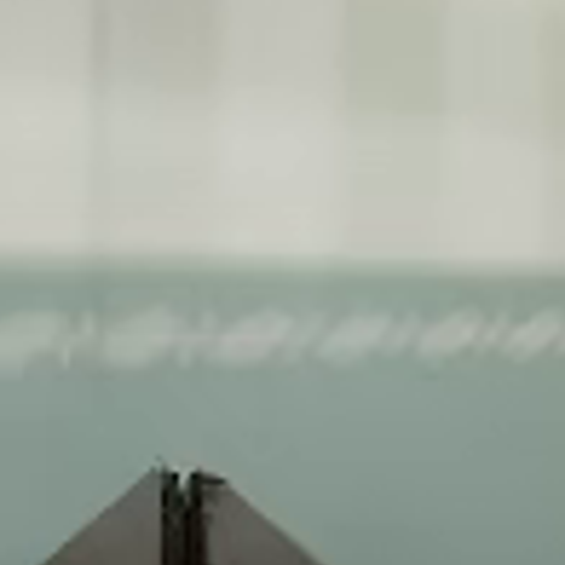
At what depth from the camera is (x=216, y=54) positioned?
0.36 meters

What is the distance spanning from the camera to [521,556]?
420 millimetres

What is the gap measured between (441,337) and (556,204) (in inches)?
2.43

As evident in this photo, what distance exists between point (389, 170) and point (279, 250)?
0.04 metres

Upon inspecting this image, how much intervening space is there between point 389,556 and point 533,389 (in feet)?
0.24

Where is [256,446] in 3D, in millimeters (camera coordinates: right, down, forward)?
(-7, 44, 367)

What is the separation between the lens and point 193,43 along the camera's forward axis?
1.169ft

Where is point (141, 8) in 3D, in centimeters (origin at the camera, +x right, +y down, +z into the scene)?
(-3.5, -6.9, 34.7)

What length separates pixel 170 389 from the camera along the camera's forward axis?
1.156 ft

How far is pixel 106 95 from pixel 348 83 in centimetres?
7.6

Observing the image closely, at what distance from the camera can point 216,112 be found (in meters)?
0.36

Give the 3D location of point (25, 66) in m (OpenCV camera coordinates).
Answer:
(-0.061, -0.052, 0.329)

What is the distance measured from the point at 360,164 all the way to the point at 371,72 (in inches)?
1.04

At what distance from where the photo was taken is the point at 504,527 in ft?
1.37

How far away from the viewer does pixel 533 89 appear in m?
0.43

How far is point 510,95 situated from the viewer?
0.42 meters

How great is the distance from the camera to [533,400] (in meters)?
0.42

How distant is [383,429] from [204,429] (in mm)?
59
